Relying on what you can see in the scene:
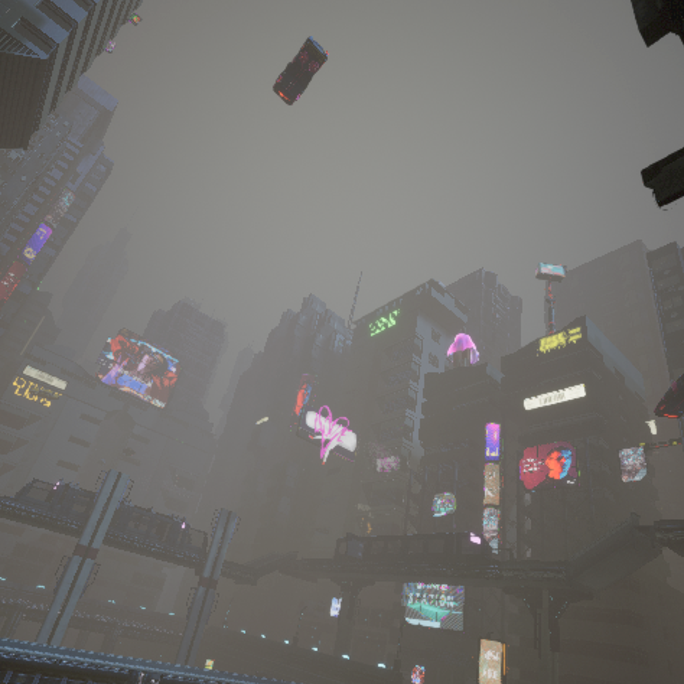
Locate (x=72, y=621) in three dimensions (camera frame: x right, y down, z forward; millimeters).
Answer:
(-38793, 40437, 61853)

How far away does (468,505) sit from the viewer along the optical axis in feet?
198

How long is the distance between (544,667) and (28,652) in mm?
36989

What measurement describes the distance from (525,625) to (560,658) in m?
4.29

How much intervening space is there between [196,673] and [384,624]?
4392 centimetres

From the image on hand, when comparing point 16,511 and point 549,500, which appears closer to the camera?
point 16,511

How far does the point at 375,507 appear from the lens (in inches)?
3029

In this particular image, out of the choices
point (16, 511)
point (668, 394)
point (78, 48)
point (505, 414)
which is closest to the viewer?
point (668, 394)

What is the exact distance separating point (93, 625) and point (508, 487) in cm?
6457

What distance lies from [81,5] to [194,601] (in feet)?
183

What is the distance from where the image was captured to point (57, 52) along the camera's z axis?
33838mm

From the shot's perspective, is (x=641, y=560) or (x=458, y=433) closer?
(x=641, y=560)

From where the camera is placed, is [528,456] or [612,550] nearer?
[612,550]

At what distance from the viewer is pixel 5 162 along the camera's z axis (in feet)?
248

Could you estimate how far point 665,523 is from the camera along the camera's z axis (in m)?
33.1

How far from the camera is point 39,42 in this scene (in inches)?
1288

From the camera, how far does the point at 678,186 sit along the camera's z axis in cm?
1232

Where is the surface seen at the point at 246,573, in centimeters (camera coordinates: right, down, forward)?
(-1218, 2960, 5559)

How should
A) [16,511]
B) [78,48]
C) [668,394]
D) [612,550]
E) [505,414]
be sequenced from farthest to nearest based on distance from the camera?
[505,414]
[16,511]
[78,48]
[612,550]
[668,394]

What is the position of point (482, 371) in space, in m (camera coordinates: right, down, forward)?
(20.63, 4.81, 68.36)

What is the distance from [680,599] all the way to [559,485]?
17.7 metres

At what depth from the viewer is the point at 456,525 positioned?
59.3 m

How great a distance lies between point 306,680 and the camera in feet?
162
